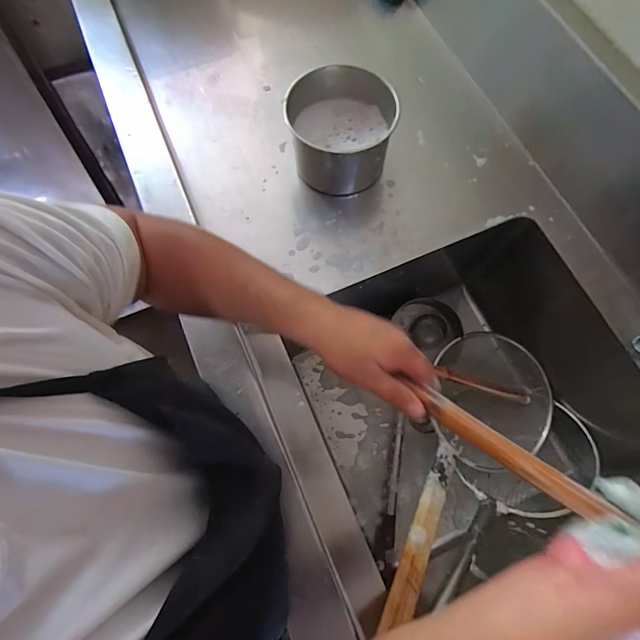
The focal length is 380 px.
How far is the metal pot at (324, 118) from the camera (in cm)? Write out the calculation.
Endpoints: (341, 64), (341, 196)
Physical span ≈ 22.3 cm
Span in pixels = 196 - 64 = 132 px
Depth = focal length * physical span / span in pixels = 380 * 22.3 / 132 = 64.2 cm
